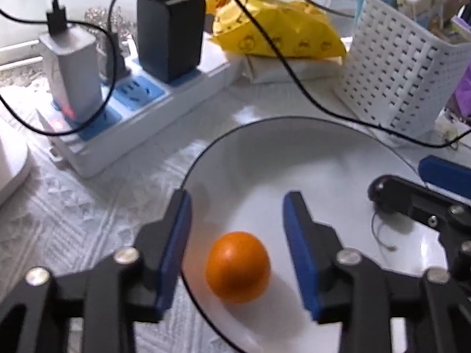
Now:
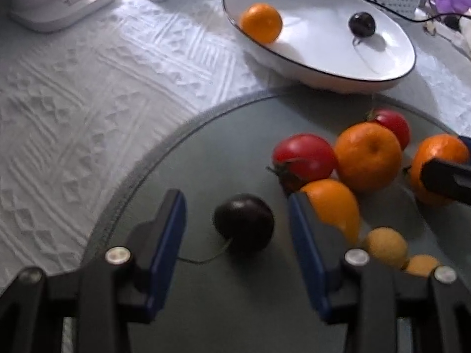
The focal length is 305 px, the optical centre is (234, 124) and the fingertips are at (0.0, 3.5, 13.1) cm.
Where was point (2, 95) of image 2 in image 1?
out of view
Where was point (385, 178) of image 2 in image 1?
out of view
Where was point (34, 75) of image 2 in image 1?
out of view
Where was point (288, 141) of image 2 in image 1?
out of view
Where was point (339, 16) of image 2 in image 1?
[350, 173]
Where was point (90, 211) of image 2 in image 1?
out of view
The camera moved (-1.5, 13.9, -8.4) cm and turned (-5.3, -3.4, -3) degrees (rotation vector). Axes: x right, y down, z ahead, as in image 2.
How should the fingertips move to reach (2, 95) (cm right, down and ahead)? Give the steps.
Match in image 1: out of view, so can't triangulate
Estimated depth ~ 17.2 cm
Right of the camera ~ -16.7 cm
Down from the camera ~ -2.1 cm
Offset = (right, down, depth) - fingertips = (-16.7, -2.1, 17.2) - (0.0, 3.5, 13.1) = (-16.7, -5.6, 4.1) cm
Would the fingertips close on that exact spot? no
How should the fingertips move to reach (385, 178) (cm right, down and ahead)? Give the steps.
Match in image 1: out of view, so can't triangulate
Estimated depth ~ 14.6 cm
Right of the camera ~ 8.1 cm
Down from the camera ~ 2.9 cm
Offset = (right, down, depth) - fingertips = (8.1, 2.9, 14.6) - (0.0, 3.5, 13.1) = (8.1, -0.6, 1.5) cm
Would the fingertips close on that exact spot? no
